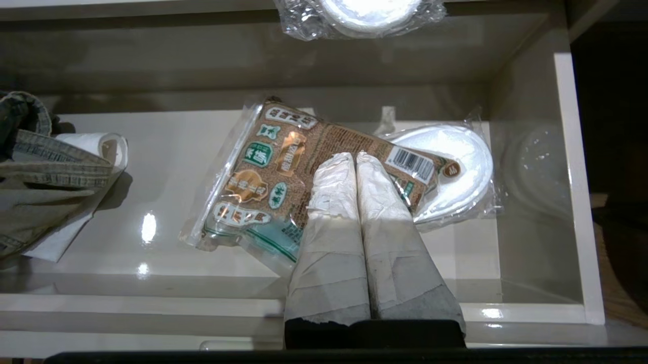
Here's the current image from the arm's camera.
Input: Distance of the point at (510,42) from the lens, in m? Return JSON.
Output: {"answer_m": 0.335}
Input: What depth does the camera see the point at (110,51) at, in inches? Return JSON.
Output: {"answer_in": 14.7}
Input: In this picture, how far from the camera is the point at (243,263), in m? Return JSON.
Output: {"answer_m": 0.412}
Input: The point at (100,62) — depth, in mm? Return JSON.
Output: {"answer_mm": 394}
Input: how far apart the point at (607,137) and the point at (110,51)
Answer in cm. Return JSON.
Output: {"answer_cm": 102.1}
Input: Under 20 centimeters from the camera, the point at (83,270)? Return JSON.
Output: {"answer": false}
